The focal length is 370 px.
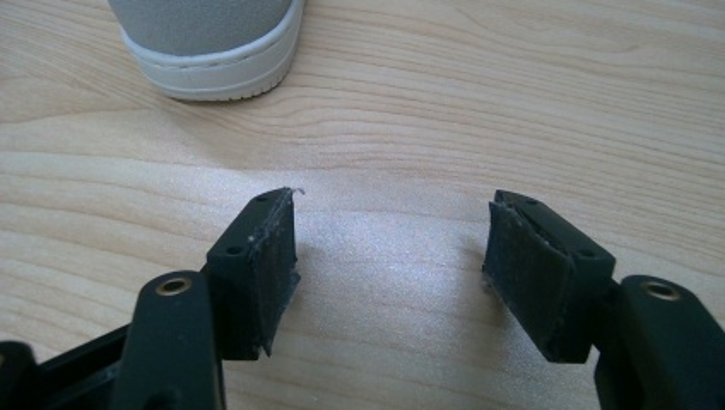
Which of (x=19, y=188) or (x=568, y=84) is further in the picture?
(x=568, y=84)

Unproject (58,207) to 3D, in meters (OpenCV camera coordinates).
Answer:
(-0.095, 0.001, 0.116)

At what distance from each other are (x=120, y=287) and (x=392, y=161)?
0.09 m

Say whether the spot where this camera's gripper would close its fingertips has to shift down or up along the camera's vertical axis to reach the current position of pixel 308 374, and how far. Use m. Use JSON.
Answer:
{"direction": "down", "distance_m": 0.037}

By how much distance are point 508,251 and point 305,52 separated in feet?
0.38

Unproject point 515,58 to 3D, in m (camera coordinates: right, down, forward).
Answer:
(0.063, -0.060, 0.152)

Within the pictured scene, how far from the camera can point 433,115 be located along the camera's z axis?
0.447ft

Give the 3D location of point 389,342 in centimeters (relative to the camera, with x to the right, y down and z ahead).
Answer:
(0.7, 3.6, 9.8)

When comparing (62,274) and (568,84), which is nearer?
(62,274)

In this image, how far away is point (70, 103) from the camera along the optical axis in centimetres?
13.7

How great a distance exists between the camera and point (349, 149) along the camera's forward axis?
12.8 centimetres

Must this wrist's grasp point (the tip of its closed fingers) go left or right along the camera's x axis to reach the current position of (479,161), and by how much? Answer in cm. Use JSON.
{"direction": "right", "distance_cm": 3.1}

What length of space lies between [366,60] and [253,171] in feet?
0.22

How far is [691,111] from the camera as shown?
0.14 m

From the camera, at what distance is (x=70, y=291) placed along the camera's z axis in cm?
10.3

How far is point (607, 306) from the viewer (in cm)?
6.4

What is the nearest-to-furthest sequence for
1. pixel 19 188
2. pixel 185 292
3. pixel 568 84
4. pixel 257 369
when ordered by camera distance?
pixel 185 292, pixel 257 369, pixel 19 188, pixel 568 84

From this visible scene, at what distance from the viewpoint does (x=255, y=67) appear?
4.94 inches

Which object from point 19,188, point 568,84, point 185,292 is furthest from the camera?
point 568,84

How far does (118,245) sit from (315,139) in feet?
0.23

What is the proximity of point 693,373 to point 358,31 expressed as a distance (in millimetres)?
154

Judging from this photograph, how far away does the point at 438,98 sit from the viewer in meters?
0.14

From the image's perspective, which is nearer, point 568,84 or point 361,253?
point 361,253

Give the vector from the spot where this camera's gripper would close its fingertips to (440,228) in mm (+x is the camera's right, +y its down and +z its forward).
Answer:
(15, 1, 2)

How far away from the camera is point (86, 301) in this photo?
10.2 cm

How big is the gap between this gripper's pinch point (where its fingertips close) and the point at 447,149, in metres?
0.04

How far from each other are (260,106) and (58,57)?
89 mm
